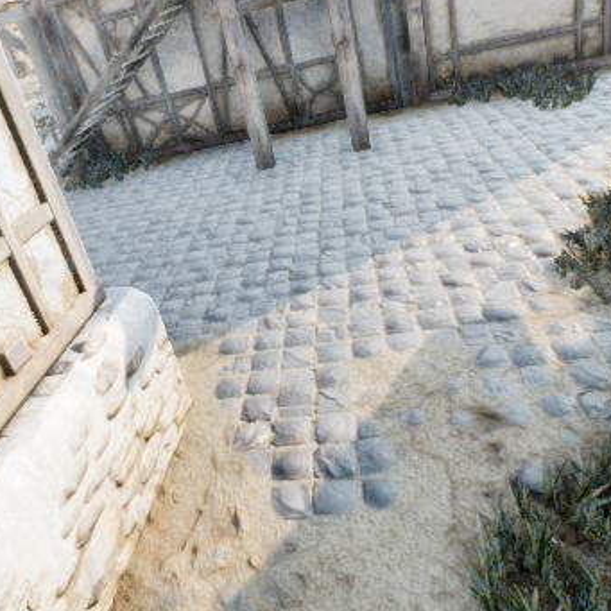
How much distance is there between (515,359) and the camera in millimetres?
3821

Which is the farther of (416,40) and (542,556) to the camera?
(416,40)

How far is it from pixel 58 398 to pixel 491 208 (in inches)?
174

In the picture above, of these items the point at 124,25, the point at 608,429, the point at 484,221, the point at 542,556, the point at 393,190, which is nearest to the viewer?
the point at 542,556

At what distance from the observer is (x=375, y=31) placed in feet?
28.9

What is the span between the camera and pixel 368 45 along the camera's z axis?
29.3 ft

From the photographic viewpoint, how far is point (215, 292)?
532 centimetres

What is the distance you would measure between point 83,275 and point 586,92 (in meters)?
7.48

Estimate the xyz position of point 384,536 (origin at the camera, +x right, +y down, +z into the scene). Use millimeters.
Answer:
(362, 1096, 2933)

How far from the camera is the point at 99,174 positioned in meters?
9.17

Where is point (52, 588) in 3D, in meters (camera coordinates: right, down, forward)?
(-1.08, 1.19, 2.45)

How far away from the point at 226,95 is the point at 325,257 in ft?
17.0

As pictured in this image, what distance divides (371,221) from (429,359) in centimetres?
234

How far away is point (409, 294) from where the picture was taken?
467 centimetres

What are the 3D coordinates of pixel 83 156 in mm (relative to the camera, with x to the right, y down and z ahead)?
(-4195, -2813, 10218)

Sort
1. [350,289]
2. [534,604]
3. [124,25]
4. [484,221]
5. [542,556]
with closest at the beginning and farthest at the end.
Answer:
[534,604], [542,556], [350,289], [484,221], [124,25]

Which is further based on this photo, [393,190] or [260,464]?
[393,190]

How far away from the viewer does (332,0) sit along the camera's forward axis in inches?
273

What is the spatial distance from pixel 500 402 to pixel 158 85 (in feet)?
26.5

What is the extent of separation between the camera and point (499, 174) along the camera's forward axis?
20.7ft

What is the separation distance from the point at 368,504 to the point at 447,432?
25.3 inches

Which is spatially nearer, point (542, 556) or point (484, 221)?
point (542, 556)

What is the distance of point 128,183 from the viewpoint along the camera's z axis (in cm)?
905
